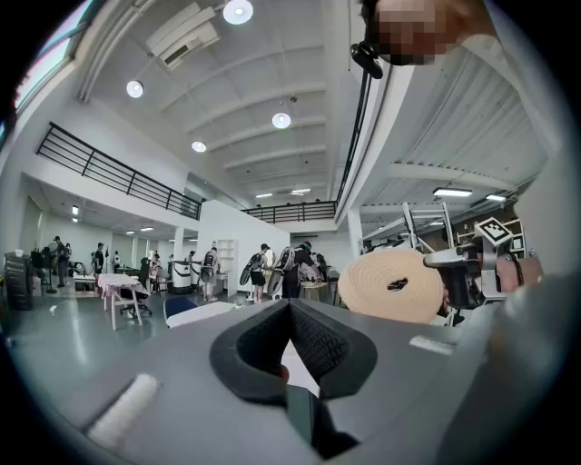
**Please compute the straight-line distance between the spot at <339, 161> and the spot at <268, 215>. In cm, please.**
approx. 400.4cm

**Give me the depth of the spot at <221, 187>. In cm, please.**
approx. 656.0cm

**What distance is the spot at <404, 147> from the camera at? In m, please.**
approx. 1.429m

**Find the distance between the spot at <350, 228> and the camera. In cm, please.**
approx. 315.8cm

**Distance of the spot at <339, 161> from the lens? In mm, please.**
approx. 5261mm

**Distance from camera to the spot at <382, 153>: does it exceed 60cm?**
yes

